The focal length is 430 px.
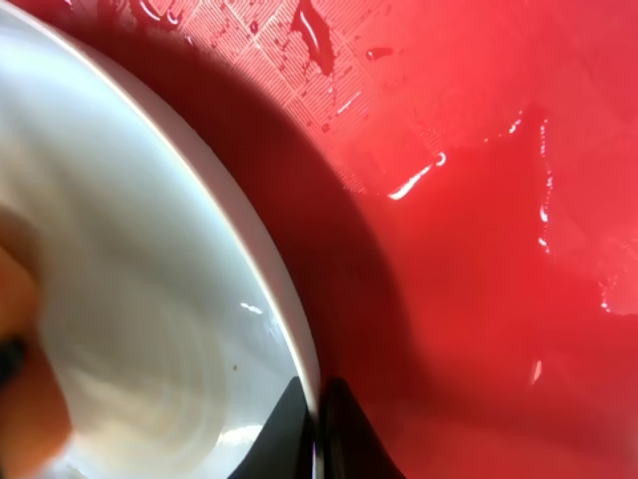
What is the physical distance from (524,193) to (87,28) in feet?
0.322

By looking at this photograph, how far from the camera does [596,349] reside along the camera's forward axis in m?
0.077

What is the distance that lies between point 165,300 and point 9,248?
55mm

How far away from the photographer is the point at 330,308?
0.095 metres

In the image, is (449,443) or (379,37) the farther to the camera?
(449,443)

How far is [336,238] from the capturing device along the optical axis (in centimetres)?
8.9

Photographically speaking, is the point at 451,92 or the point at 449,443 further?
the point at 449,443

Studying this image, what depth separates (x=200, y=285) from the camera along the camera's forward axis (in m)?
0.106

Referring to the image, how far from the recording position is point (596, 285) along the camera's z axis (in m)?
0.073

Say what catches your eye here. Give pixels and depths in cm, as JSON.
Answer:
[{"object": "tray floor", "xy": [310, 32], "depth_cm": 7.7}]

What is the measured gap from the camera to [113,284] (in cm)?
11.9

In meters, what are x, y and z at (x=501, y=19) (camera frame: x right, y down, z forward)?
(0.028, -0.034, 0.065)

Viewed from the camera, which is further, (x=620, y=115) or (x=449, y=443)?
(x=449, y=443)

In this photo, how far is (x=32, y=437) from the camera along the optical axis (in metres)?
0.134

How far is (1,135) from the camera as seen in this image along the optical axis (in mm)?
114

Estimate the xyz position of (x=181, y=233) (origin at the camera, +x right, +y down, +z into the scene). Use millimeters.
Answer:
(-33, -1, 102)

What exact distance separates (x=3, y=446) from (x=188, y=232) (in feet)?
0.303
